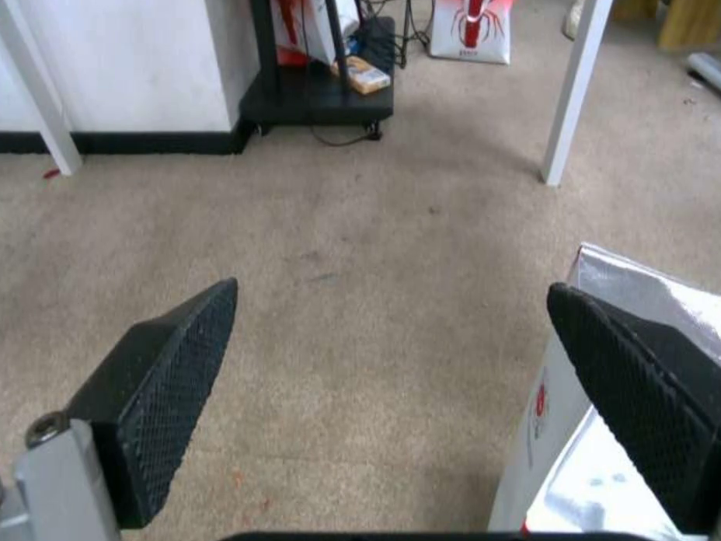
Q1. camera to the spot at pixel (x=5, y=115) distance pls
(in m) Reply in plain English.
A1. Roughly 0.987m.

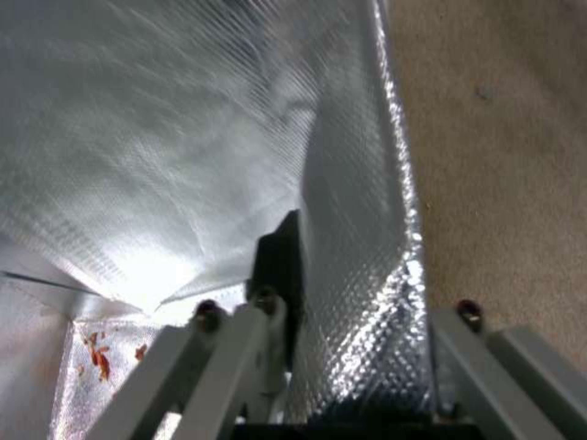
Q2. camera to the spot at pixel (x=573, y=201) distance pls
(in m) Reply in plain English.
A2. Roughly 0.429m.

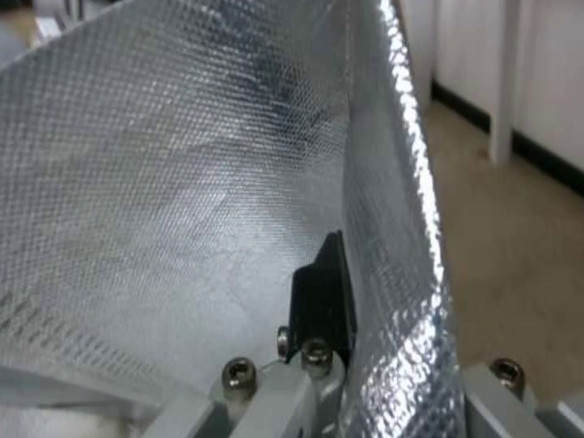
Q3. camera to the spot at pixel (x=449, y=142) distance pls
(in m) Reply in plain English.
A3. Roughly 1.245m.

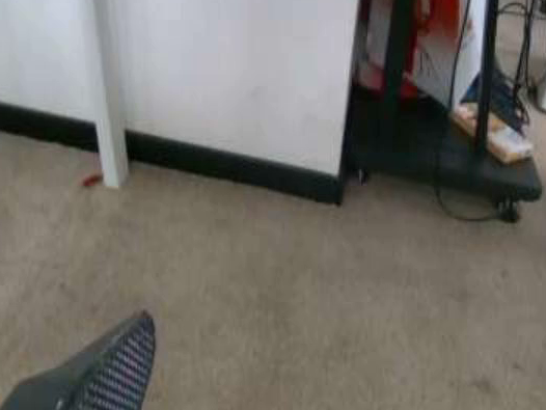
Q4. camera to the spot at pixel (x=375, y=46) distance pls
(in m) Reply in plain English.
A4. Roughly 1.148m.

